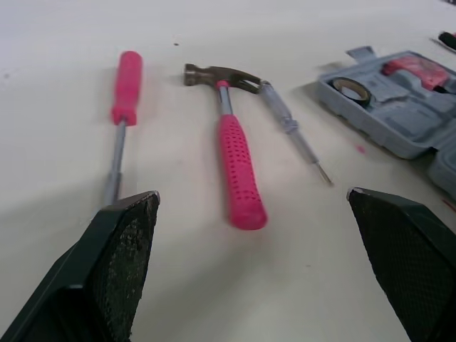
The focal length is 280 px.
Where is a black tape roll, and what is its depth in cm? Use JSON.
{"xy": [339, 83], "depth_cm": 27.6}
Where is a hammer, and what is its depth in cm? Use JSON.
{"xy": [247, 215], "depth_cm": 16.1}
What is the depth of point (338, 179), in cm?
20.0
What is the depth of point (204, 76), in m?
0.256
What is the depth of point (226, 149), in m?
0.189
